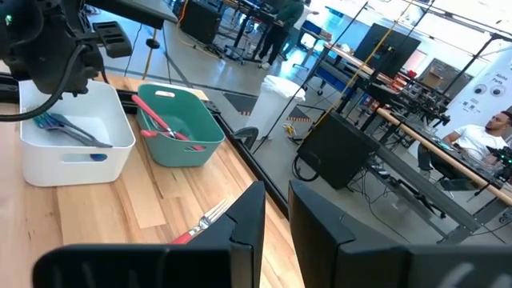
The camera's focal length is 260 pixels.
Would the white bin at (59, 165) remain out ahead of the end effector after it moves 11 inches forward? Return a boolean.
False
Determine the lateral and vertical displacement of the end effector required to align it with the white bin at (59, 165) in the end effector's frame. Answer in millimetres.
Left: 271 millimetres / down: 90 millimetres
